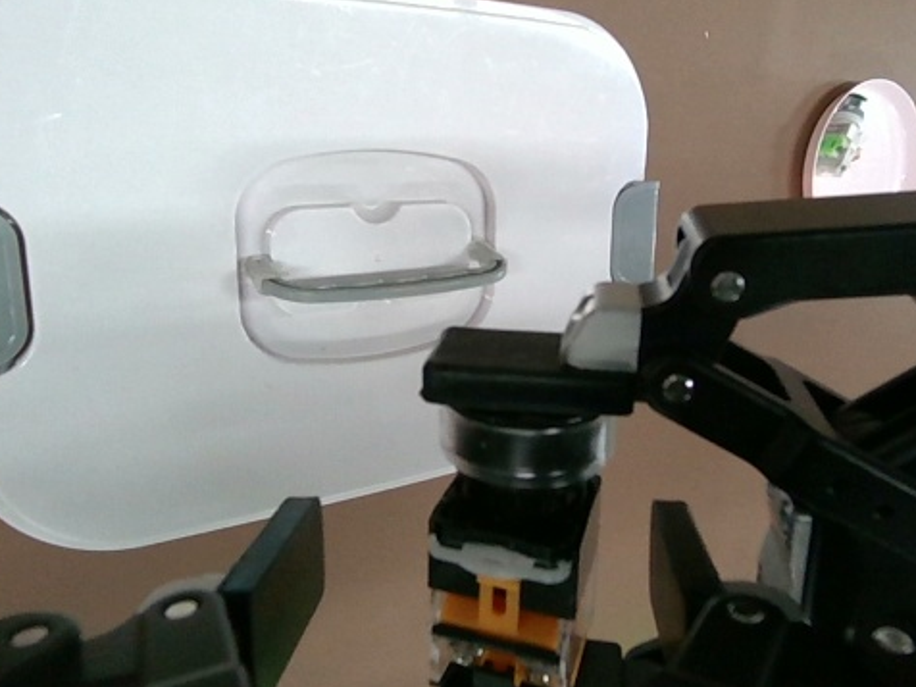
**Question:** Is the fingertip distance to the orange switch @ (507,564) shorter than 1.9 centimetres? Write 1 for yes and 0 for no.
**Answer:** 0

